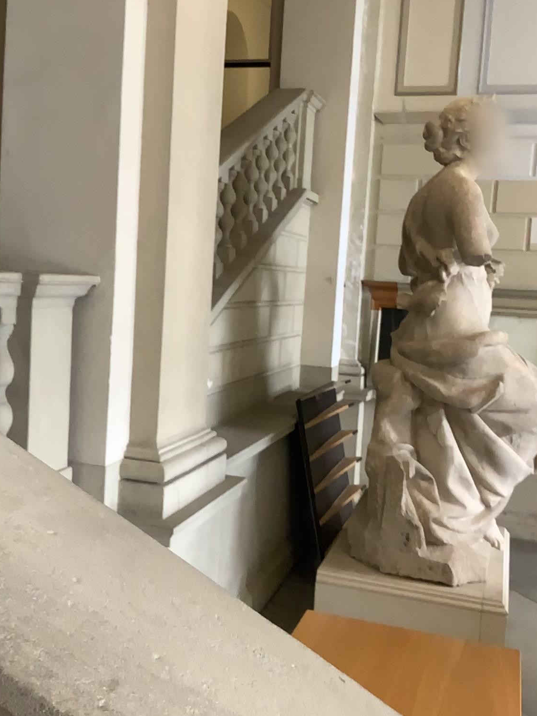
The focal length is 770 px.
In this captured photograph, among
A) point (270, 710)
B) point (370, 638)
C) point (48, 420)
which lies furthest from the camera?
point (48, 420)

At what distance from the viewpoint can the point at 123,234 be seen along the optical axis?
130 inches

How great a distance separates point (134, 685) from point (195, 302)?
3.16m

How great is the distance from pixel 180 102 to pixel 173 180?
0.35 m

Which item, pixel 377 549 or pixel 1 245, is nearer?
pixel 1 245

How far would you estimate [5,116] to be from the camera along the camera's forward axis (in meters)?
3.30

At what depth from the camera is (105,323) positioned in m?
3.31

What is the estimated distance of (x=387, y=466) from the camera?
4933 millimetres

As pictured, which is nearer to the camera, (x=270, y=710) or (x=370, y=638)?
(x=270, y=710)

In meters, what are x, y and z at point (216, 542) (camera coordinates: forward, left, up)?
(3.86, 0.26, -0.91)

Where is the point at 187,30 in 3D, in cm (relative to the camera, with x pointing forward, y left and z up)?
(335, 36, 145)

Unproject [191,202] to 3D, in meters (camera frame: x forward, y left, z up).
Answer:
(3.59, 0.36, 0.73)

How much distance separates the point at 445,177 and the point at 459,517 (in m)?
2.18

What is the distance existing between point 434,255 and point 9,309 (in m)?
2.93

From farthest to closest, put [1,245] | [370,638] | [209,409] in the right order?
1. [209,409]
2. [1,245]
3. [370,638]

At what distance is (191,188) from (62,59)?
2.55ft

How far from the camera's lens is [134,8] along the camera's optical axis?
3097mm

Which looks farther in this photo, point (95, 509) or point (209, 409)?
point (209, 409)

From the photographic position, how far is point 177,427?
12.1ft

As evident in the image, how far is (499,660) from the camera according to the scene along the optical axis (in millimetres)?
2672

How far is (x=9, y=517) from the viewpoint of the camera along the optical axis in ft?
2.50

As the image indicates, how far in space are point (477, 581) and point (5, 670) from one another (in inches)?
184

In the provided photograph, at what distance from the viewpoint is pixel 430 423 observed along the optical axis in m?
4.91
